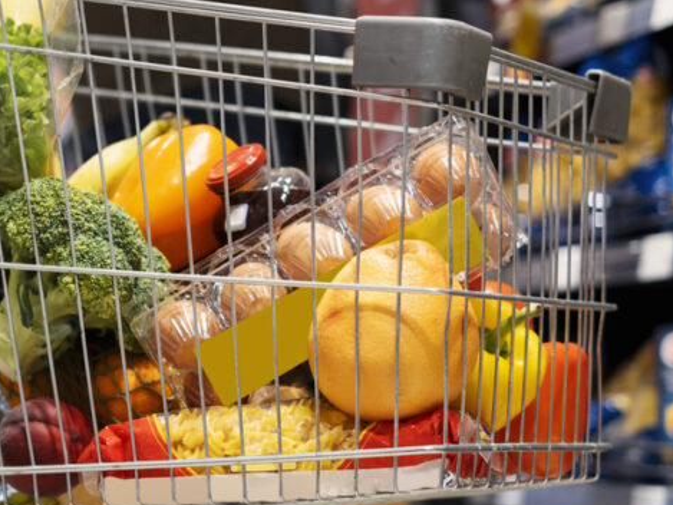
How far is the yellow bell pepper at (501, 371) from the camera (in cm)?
94.2
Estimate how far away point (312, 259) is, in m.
0.958
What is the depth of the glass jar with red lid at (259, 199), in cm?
102.8
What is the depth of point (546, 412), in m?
0.994
